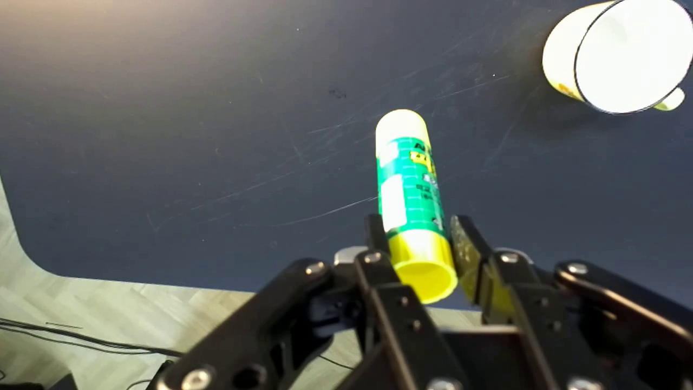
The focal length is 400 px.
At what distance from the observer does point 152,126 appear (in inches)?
18.33

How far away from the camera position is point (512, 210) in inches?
18.83

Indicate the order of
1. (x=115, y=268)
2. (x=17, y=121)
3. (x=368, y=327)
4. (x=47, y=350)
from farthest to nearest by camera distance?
(x=47, y=350)
(x=115, y=268)
(x=17, y=121)
(x=368, y=327)

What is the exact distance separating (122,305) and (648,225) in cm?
166.0

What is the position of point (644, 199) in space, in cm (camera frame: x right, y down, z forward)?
(34.5, 0.3, 46.4)

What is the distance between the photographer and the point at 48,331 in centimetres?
159.2

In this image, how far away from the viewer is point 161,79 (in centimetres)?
44.4

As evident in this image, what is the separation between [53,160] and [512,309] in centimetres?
56.5

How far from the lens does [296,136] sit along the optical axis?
0.460 m

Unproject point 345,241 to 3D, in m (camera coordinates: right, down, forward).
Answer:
(-0.004, 0.057, 0.508)

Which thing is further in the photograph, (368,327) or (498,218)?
(498,218)

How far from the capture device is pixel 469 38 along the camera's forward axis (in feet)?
1.342

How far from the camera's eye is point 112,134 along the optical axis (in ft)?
1.548

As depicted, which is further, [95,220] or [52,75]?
[95,220]

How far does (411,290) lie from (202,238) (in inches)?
18.31

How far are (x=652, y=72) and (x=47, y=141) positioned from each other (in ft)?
2.112

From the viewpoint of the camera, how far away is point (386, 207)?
6.91 inches

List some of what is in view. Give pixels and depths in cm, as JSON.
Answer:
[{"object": "green glue stick", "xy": [414, 200], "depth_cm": 17.1}]
